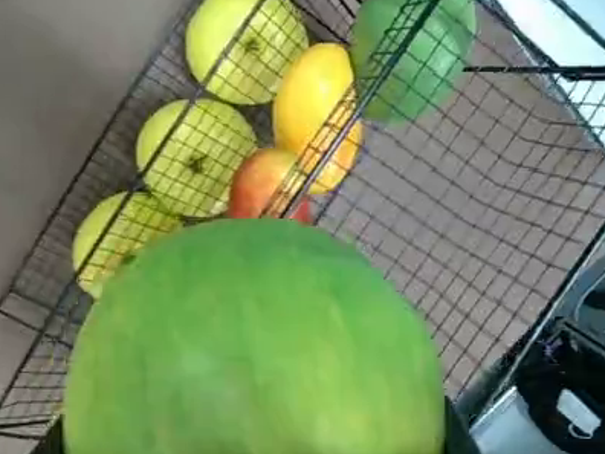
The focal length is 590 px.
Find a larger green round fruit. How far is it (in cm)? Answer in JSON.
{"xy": [255, 399], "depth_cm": 9.8}
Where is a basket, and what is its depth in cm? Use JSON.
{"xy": [478, 201], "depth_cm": 69.3}
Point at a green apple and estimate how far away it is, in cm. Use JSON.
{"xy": [245, 78], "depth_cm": 51.6}
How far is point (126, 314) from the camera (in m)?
0.11
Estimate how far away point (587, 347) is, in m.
1.45
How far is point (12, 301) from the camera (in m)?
0.60
